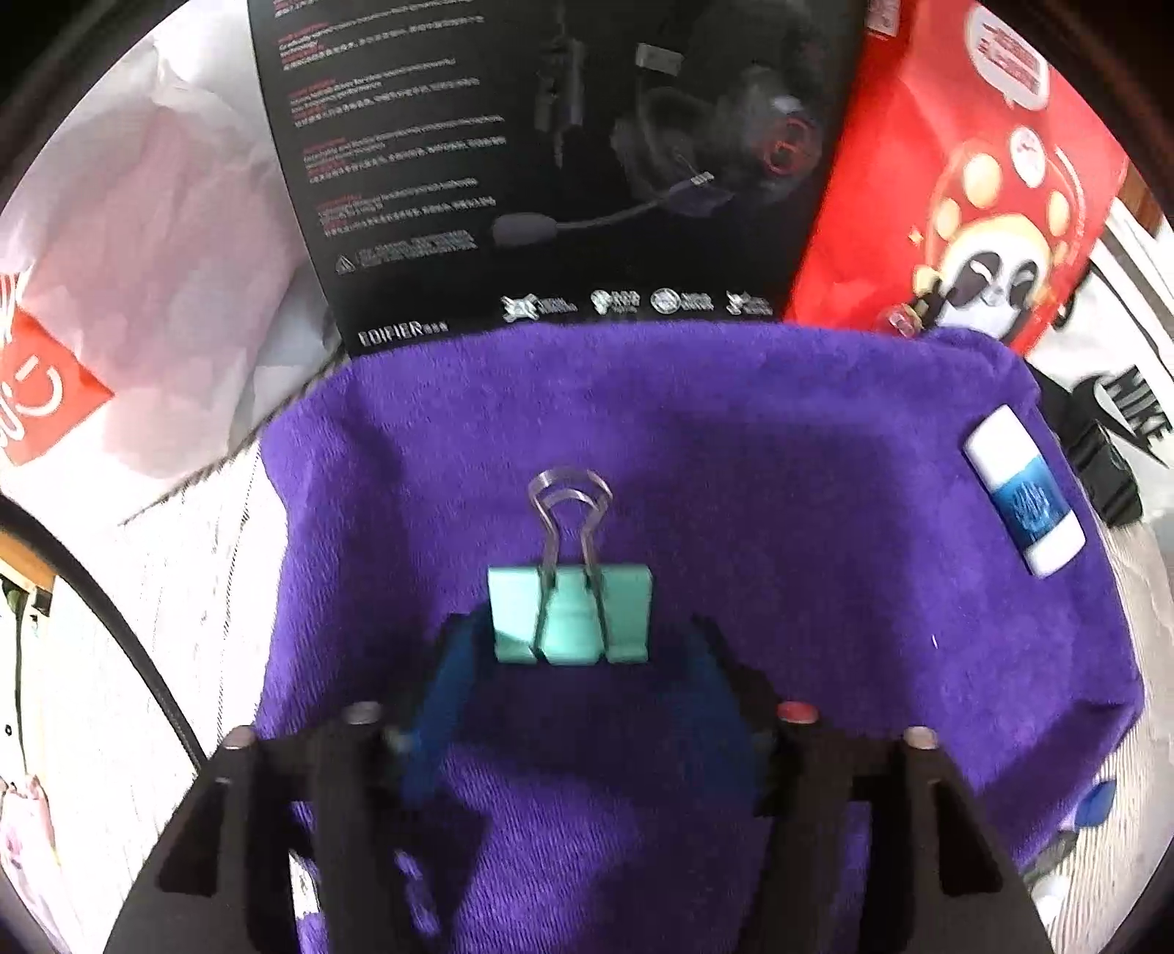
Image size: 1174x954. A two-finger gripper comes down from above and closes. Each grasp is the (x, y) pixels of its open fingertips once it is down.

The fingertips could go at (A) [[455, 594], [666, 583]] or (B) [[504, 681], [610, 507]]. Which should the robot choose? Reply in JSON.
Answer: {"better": "A", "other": "slips"}

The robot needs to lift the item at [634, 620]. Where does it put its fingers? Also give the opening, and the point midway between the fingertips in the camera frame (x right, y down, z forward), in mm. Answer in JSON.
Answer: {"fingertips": [[430, 566], [707, 591]], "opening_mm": 83, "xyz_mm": [-4, 21, 129]}

